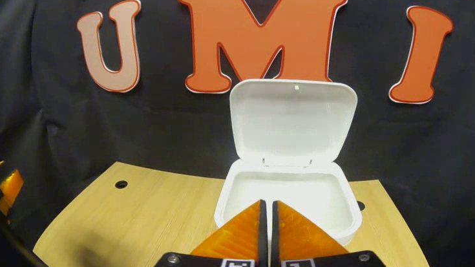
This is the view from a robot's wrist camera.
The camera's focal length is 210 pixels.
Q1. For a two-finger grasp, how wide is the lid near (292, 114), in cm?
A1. 20.2 cm.

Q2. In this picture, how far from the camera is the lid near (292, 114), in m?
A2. 0.334 m.

